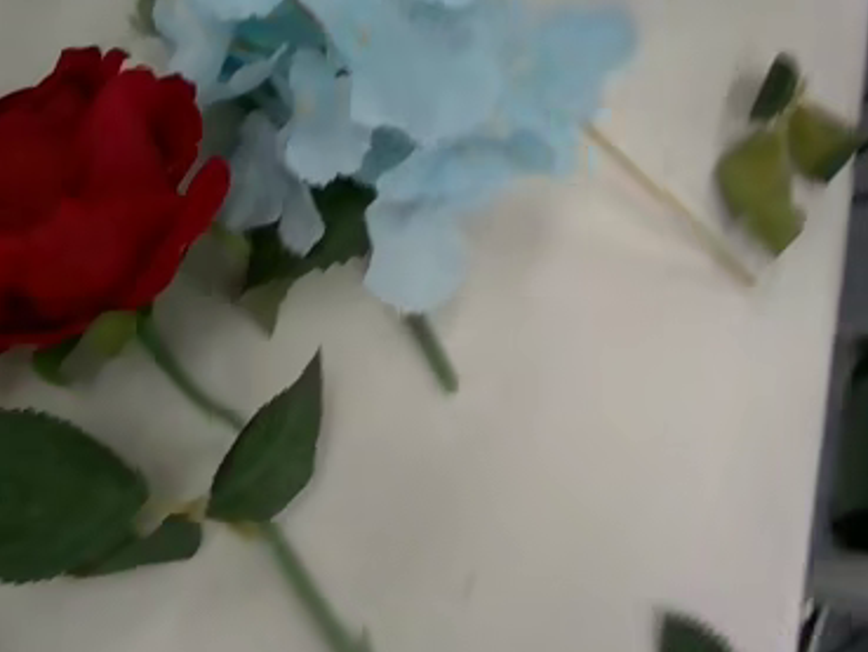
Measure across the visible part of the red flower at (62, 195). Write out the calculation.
Actual span: about 5.9 cm
Edge pixels: (20, 93), (111, 310)
Span in the image = sqrt((111 - 20)^2 + (310 - 93)^2) = 235 px
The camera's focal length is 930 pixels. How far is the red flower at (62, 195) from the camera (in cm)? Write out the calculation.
Depth = focal length * actual span / span in the image = 930 * 5.9 / 235 = 23.3 cm
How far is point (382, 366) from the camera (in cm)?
31.9
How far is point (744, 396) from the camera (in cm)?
38.8
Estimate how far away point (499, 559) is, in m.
0.321
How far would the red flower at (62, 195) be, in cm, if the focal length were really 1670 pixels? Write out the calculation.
Depth = focal length * actual span / span in the image = 1670 * 5.9 / 235 = 41.9 cm
